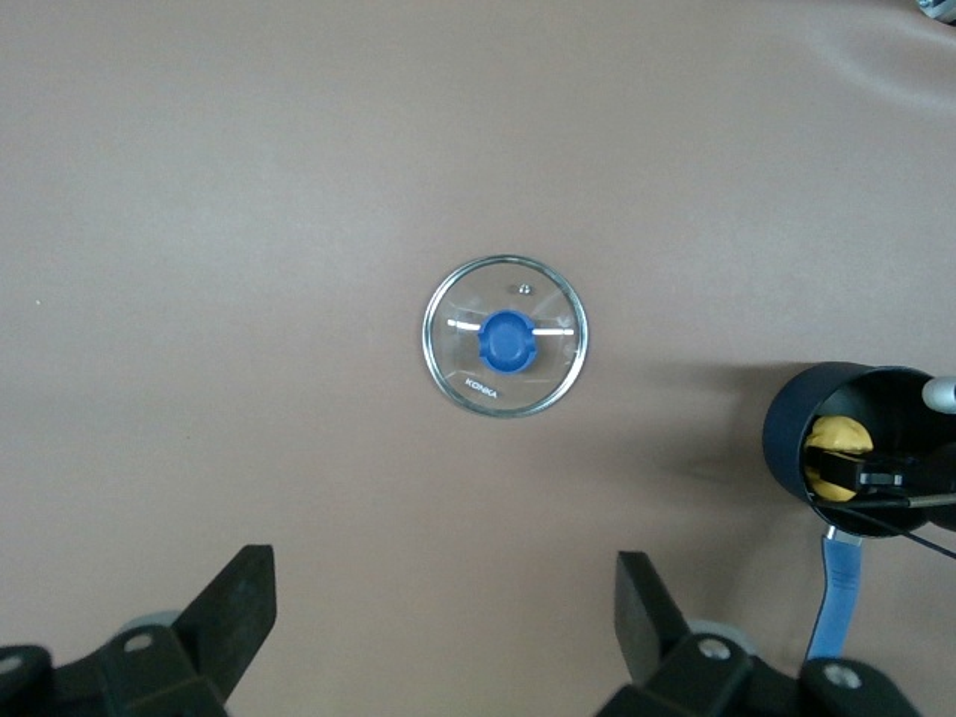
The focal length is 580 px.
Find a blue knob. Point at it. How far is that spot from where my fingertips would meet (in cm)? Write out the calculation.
Where the fingertips would meet: pixel (446, 583), depth ~ 16.4 cm
Blue knob: pixel (505, 335), depth ~ 55.9 cm
Forward = object depth - fingertip depth = 55.9 - 16.4 = 39.5 cm
Right of the fingertips ~ 3.2 cm
Down from the fingertips ~ -9.1 cm
Distance = sqrt(forward**2 + right**2 + down**2) = sqrt(39.5**2 + 3.2**2 + (-9.1)**2) = 40.7 cm
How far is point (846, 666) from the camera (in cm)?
9.7
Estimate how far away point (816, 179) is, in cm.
60.3
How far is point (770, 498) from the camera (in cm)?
64.4
